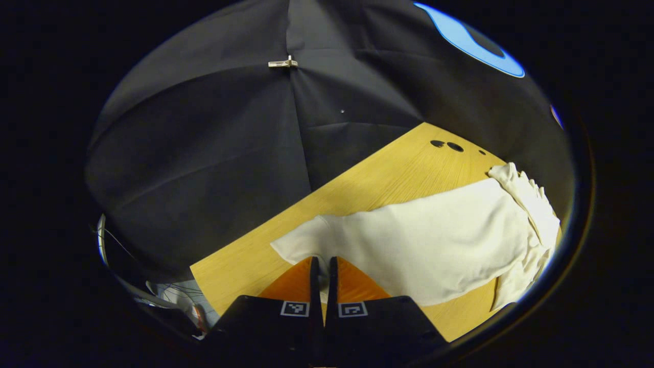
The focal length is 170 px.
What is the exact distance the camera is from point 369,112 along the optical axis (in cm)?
52.8

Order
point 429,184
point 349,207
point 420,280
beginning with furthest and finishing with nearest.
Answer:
point 429,184, point 349,207, point 420,280

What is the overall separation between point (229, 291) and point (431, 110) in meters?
0.706

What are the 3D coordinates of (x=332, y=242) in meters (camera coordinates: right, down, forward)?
(0.006, 0.065, 0.165)

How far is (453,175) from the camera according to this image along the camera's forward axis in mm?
261

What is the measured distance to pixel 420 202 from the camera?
0.210 meters

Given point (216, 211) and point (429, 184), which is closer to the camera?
point (429, 184)

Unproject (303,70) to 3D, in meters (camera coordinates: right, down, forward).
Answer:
(-0.080, -0.460, 0.426)

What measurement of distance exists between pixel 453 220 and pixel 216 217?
702 mm

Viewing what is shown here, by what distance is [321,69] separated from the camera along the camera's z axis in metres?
0.424

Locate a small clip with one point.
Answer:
(282, 63)

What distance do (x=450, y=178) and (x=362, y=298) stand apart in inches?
11.89

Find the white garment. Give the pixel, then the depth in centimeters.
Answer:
[434, 245], 15.6 centimeters

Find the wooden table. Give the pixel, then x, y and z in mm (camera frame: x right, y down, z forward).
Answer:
(388,174), at (106, -27, 267)

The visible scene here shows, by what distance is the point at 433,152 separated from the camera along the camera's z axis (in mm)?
326

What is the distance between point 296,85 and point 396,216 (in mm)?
550

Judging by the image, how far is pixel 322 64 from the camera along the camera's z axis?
411 mm

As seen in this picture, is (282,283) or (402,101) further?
(402,101)

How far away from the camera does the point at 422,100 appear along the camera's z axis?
1.361 ft

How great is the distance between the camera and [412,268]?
13.8cm
